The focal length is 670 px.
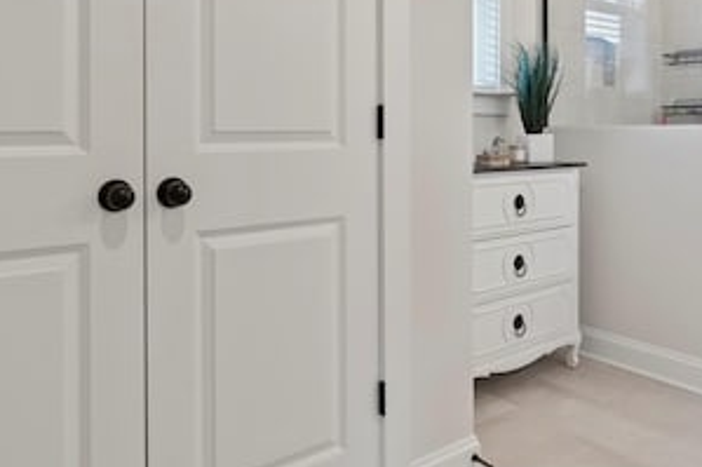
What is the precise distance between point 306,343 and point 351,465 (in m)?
0.35

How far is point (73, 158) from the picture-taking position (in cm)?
131

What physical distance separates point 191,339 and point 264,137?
0.46 metres

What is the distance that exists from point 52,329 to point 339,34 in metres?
0.87

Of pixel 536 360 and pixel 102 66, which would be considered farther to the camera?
pixel 536 360

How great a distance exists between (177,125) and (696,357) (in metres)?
2.19

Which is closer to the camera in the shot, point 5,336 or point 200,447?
point 5,336

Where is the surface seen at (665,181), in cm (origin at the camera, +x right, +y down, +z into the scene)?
(129, -21, 261)

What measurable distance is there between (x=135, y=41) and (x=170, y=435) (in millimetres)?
805

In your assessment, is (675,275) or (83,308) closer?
(83,308)

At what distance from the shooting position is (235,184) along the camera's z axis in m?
1.51

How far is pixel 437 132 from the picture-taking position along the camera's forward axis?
1823 millimetres

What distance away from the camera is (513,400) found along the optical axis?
8.56ft

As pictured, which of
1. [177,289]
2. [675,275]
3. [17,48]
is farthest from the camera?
[675,275]

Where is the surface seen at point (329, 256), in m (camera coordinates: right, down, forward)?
(-0.04, 0.05, 1.67)

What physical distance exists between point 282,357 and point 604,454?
3.81ft

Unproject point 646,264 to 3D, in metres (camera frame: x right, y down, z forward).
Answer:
(1.24, 0.12, 2.73)

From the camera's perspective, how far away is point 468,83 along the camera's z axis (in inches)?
73.3

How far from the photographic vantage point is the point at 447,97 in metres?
1.82

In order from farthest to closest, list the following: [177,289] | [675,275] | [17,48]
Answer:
[675,275] > [177,289] > [17,48]

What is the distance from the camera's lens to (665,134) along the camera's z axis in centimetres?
259

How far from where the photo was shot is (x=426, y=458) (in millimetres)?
1930

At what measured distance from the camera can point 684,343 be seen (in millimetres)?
2623
